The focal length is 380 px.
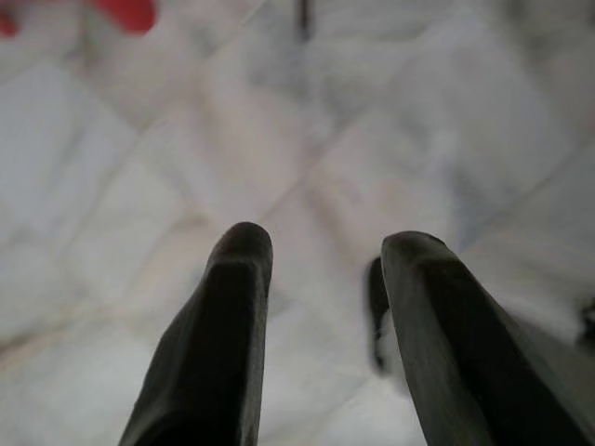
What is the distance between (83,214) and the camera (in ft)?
2.337

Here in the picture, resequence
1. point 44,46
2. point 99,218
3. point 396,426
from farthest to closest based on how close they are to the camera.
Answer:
point 44,46 > point 99,218 > point 396,426

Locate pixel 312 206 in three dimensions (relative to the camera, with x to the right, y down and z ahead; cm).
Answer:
(2.1, -2.9, 63.1)

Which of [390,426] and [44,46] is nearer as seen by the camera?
[390,426]

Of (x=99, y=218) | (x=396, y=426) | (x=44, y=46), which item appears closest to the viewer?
(x=396, y=426)

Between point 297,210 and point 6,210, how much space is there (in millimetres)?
614

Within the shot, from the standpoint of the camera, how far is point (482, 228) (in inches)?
23.52

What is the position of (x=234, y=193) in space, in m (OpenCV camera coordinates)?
(-0.114, -0.052, 0.651)

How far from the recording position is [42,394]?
28.90 inches

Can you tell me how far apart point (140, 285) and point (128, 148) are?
25.9 centimetres

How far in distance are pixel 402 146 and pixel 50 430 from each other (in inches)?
33.74

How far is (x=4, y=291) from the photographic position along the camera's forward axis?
746mm

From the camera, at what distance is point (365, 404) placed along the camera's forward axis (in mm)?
609

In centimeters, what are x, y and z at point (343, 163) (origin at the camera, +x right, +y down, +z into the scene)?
(7.1, -10.1, 62.5)

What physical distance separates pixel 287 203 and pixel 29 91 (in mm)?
660

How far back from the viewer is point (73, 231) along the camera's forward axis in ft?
2.345

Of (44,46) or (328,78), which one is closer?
(328,78)

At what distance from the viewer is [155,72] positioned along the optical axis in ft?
2.386

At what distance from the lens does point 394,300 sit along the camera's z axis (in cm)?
9.2

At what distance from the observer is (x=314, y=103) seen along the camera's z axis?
24.92 inches

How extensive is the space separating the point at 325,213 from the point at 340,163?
87 mm

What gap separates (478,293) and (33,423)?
0.959m
